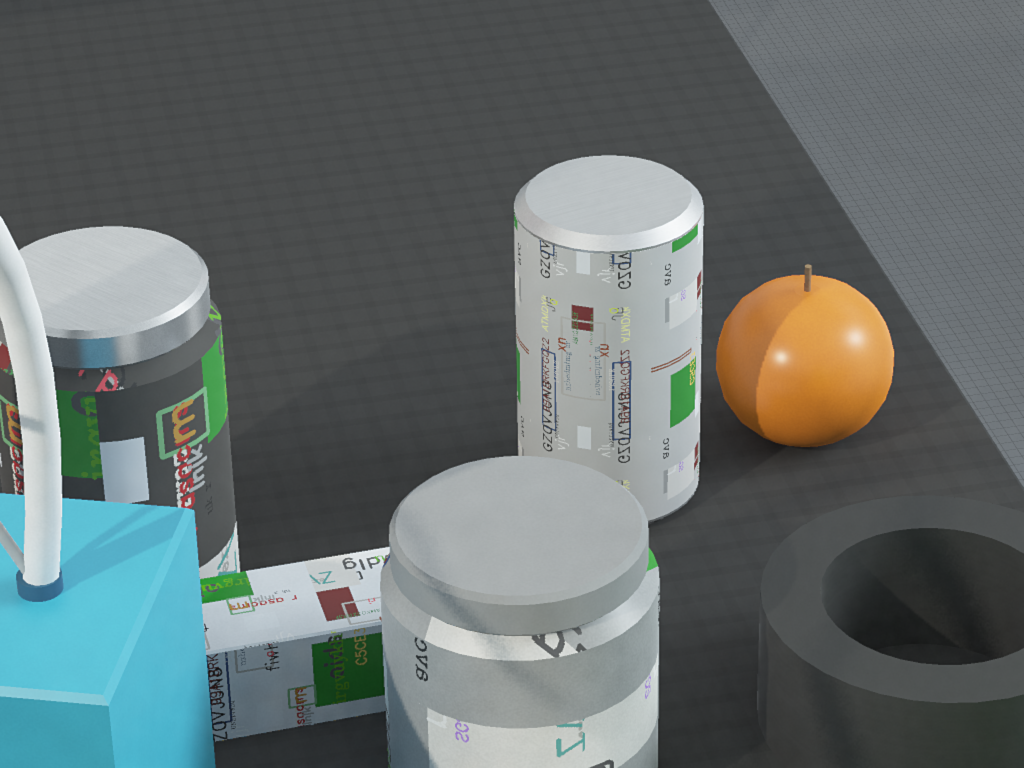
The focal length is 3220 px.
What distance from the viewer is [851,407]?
117.7 centimetres

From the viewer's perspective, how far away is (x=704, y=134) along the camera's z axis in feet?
4.663

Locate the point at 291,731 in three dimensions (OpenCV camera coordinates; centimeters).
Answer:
(-7.3, 11.5, 106.5)

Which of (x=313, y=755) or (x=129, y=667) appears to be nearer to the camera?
(x=129, y=667)

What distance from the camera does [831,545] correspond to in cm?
106.7

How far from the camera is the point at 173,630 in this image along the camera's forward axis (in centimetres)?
94.1

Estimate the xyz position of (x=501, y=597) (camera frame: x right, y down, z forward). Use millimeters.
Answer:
(-3, 64, 959)

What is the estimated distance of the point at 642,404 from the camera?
113.0cm

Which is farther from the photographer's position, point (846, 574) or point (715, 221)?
point (715, 221)

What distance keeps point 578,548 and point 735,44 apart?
565mm

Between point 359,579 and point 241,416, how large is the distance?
0.569 ft

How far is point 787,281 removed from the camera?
1.193m

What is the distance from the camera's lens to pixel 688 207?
3.651 feet

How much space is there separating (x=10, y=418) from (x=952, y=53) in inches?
100.79

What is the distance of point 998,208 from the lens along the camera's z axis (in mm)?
3211

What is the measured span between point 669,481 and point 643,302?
0.079 metres

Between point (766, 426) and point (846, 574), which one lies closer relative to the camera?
point (846, 574)
